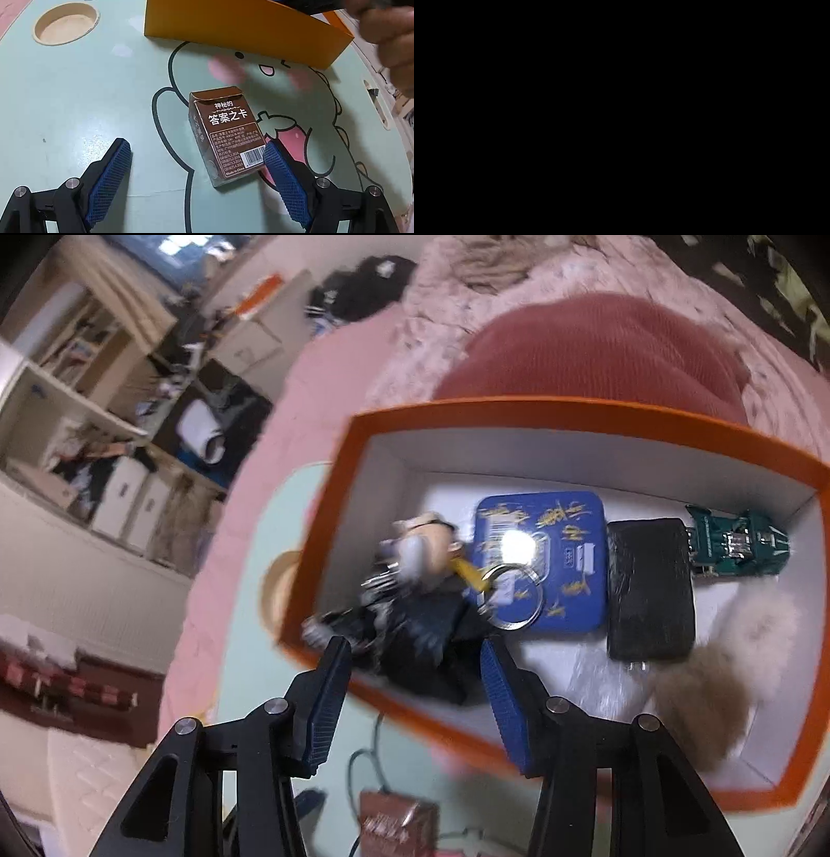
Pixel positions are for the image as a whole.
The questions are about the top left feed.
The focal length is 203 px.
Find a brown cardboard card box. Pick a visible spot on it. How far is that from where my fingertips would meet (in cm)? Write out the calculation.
Where the fingertips would meet: pixel (199, 144), depth ≈ 13.1 cm
Brown cardboard card box: pixel (226, 133), depth ≈ 12.0 cm
Ahead = object depth − fingertip depth = 12.0 − 13.1 = -1.1 cm
Right of the fingertips ≈ 1.7 cm
Down from the fingertips ≈ -1.0 cm
Distance = √(ahead² + right² + down²) = √((-1.1)² + 1.7² + (-1.0)²) = 2.3 cm
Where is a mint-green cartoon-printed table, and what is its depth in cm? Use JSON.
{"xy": [49, 98], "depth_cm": 12.5}
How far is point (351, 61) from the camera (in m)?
0.28
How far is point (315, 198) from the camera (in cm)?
6.3
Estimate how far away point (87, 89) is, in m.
0.14
